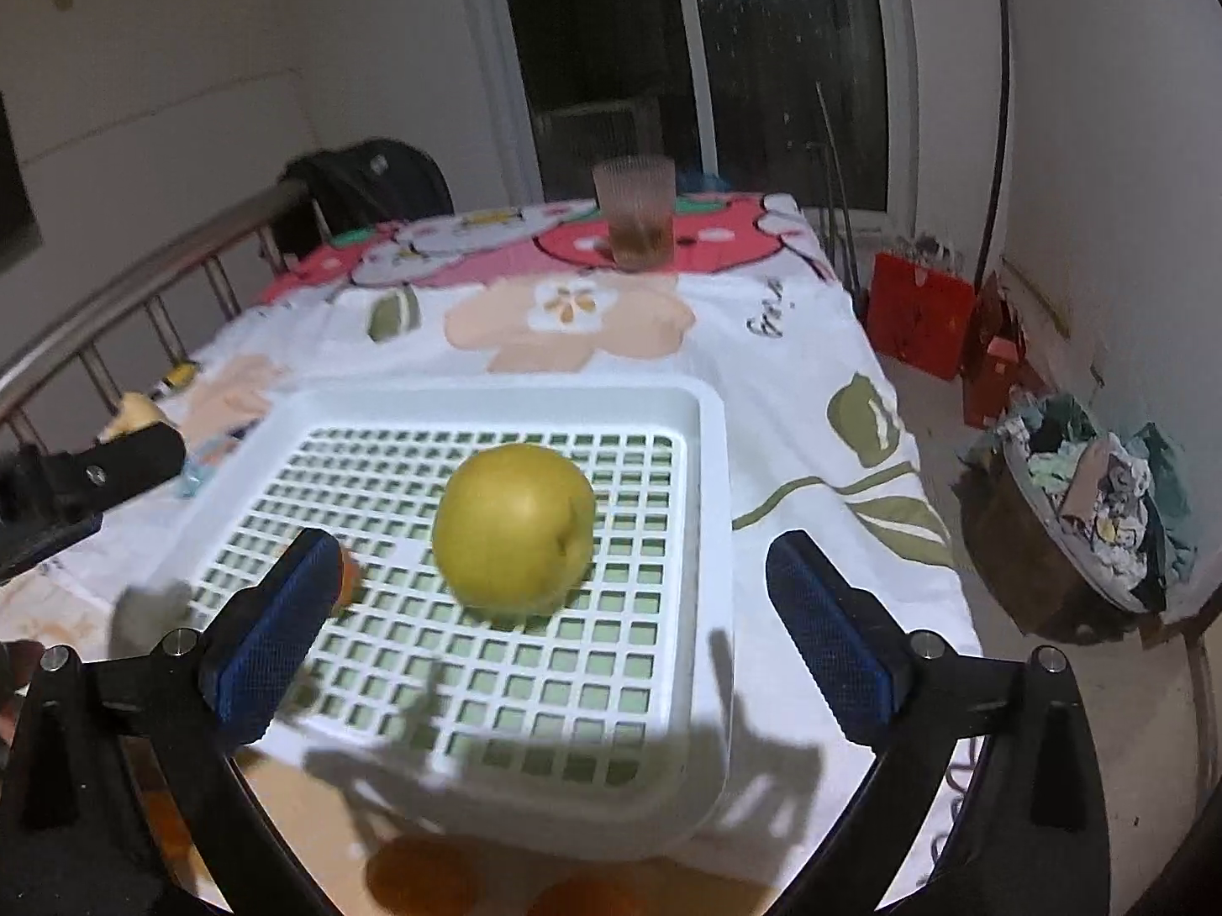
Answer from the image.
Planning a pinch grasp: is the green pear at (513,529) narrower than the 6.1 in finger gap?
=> Yes
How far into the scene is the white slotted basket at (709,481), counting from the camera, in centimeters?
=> 23.0 cm
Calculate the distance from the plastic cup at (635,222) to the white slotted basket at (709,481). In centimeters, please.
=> 35.2 cm
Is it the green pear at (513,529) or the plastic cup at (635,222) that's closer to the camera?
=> The green pear
